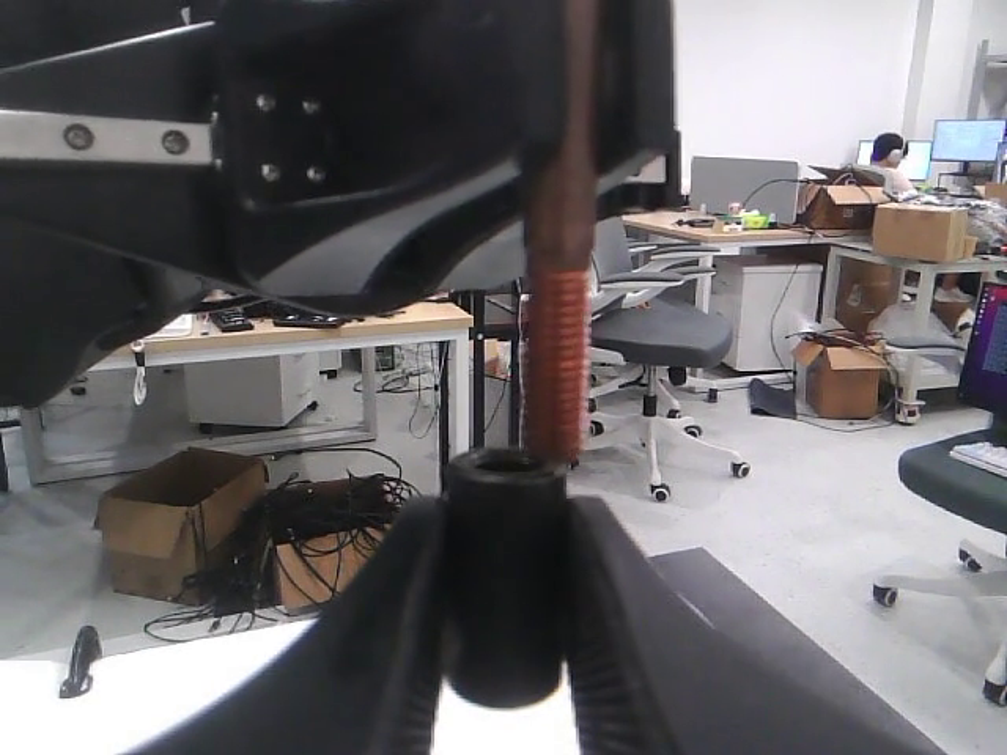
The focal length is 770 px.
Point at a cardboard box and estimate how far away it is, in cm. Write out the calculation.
Pixel: (841, 373)
Edge pixels: (836, 417), (841, 346)
Span in pixels = √((841 - 836)² + (417 - 346)²) = 71 px
Physical span ≈ 27.6 cm
Distance = focal length × physical span / span in pixels = 770 × 27.6 / 71 = 299.3 cm
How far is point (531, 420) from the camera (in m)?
0.108
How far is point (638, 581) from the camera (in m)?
0.091
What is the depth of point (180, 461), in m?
2.097
